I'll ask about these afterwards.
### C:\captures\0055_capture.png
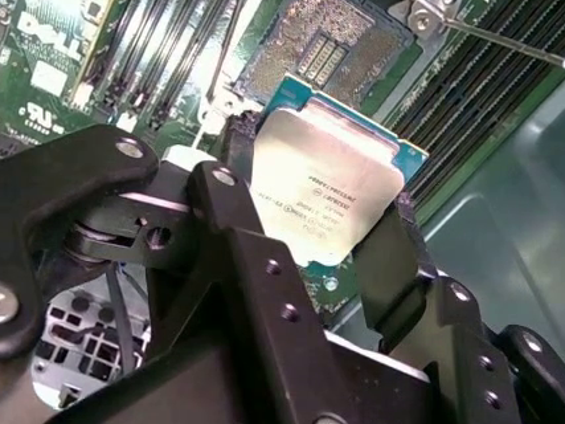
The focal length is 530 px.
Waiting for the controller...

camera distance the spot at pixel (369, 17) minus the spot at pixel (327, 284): -8.5 centimeters
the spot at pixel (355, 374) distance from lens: 8.5 centimeters
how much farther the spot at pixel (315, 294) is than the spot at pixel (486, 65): 7.9 centimeters
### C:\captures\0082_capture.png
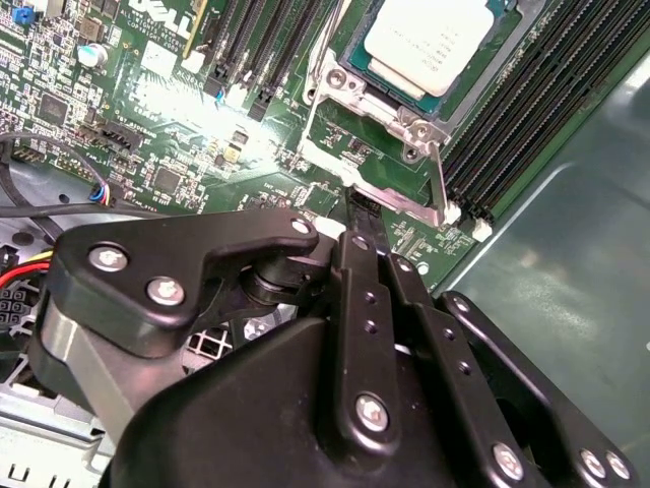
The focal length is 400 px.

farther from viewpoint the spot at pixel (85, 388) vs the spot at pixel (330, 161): the spot at pixel (330, 161)
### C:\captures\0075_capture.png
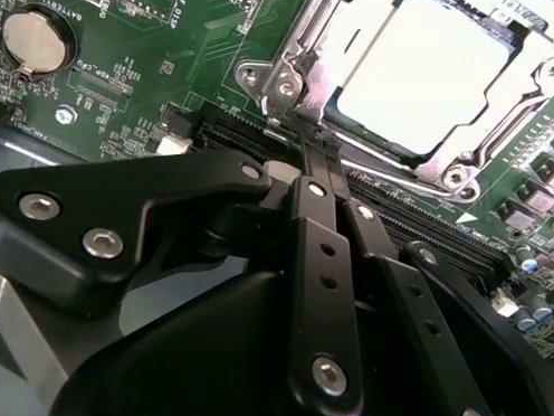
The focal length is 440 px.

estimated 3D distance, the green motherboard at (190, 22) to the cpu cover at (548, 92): 11.7 centimeters
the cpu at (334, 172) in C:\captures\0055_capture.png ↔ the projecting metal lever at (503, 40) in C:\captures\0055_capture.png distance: 7.5 centimeters
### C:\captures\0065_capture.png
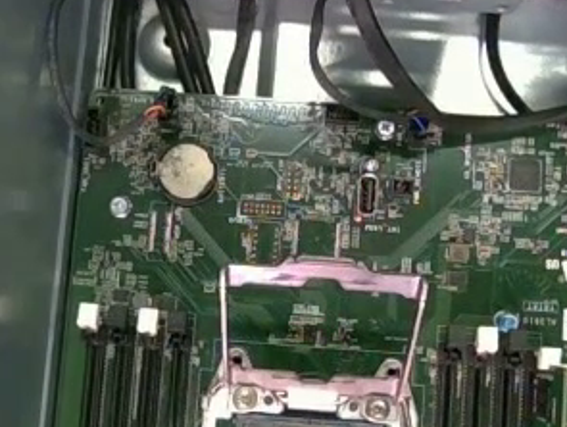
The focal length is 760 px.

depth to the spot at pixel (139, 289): 27.5 centimeters
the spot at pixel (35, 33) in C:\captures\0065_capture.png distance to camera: 23.7 centimeters
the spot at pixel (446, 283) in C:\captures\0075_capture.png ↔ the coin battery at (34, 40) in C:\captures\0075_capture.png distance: 14.3 centimeters
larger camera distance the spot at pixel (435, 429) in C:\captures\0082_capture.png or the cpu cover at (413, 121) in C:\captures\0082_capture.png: the cpu cover at (413, 121) in C:\captures\0082_capture.png
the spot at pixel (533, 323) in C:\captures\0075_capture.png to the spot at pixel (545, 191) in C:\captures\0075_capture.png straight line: 7.2 centimeters
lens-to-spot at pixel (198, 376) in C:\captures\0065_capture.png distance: 27.0 centimeters
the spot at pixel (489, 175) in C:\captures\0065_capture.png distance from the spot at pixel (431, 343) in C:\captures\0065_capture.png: 6.5 centimeters
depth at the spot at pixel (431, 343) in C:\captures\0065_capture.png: 26.9 centimeters
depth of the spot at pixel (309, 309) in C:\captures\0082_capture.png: 11.8 centimeters
